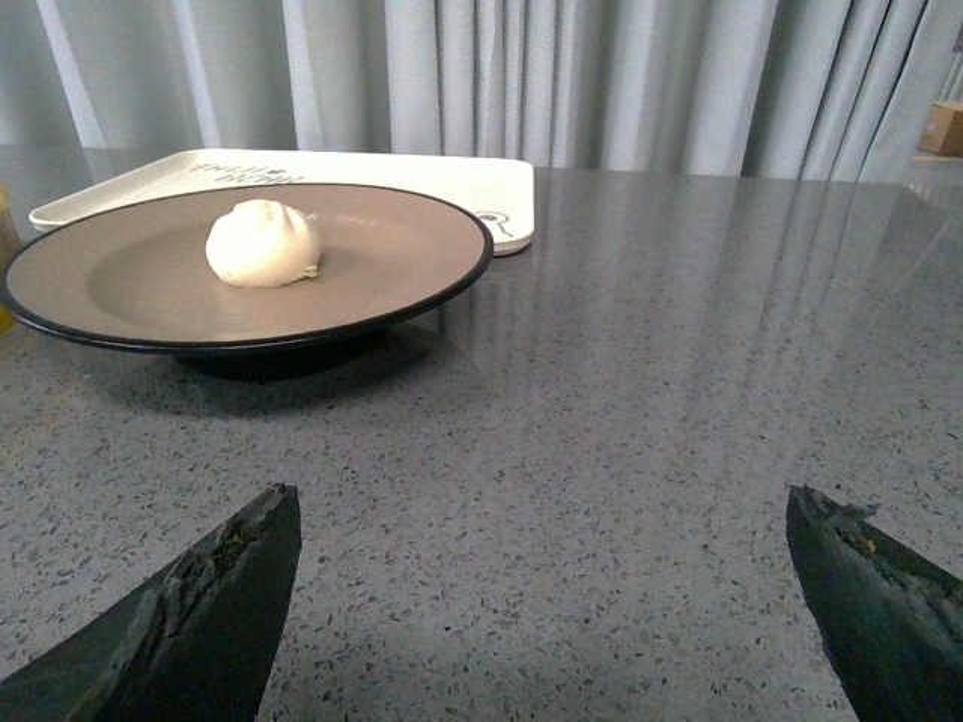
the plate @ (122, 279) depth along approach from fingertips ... 7.7 in
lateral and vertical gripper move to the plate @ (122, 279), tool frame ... Left by 7.2 in and down by 1.5 in
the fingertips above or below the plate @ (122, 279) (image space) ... Below
